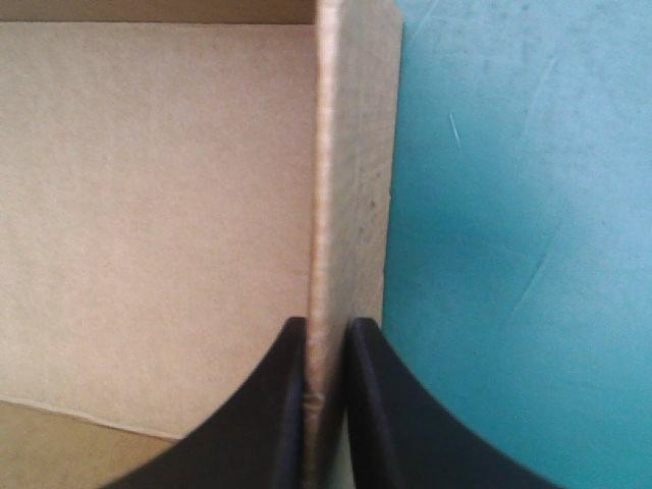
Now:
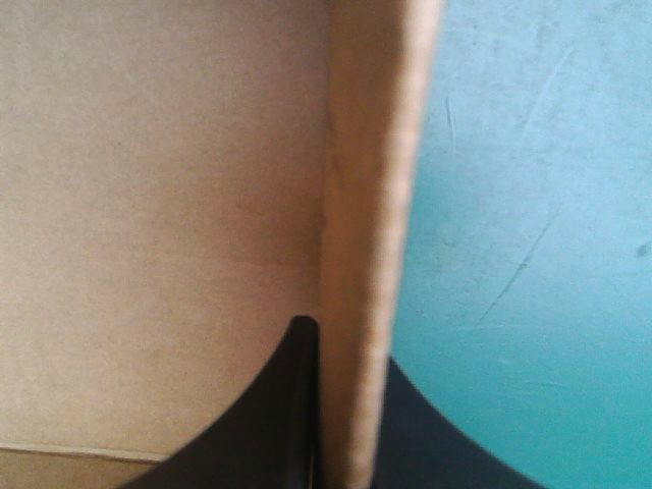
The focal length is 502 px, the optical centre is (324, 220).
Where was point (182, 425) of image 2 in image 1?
hidden
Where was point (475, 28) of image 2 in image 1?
[464, 54]
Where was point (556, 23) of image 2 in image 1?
[537, 40]
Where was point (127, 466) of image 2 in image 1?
hidden
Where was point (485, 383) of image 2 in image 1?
[522, 379]
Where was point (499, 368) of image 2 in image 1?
[534, 364]
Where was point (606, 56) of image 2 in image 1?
[590, 62]
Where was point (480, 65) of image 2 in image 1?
[473, 84]
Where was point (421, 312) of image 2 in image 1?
[449, 306]
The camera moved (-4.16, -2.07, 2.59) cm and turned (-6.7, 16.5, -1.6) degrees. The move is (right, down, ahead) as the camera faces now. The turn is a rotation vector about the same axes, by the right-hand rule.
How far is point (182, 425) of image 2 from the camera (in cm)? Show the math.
Same point in image 1: hidden, so can't triangulate
Estimated depth: about 18.2 cm
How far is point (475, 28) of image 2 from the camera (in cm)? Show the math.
Same point in image 1: (464, 54)
Lens distortion: small
With the camera's turn undone = (464, 54) rotated by (6.7, -16.5, 1.6) degrees = (324, -4)
Parallax in x = 324 - 475 = -151 px
Pixels from centre = 324 - 324 = 0 px
Depth = (focal length * move right - pixels from centre * move ahead) / parallax = (502 * (-4.16) - 0 * 2.59) / (-151) = (-2088.32 - 0) / (-151) = -2088.32 / (-151) = 13.8 cm
